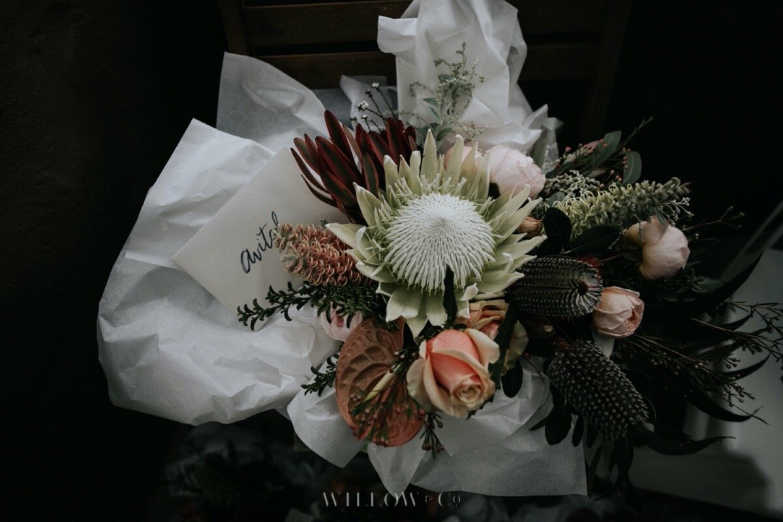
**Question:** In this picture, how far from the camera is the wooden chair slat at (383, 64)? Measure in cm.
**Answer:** About 68.5 cm from the camera.

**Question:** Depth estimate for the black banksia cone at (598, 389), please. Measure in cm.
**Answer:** I'd estimate 44.1 cm.

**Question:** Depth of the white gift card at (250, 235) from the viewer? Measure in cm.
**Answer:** Maybe 55.7 cm.

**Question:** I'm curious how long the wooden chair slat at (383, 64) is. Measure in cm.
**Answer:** Roughly 35.3 cm.

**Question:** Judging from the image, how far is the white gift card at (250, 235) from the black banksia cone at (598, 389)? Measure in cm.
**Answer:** About 30.5 cm, straight-line.

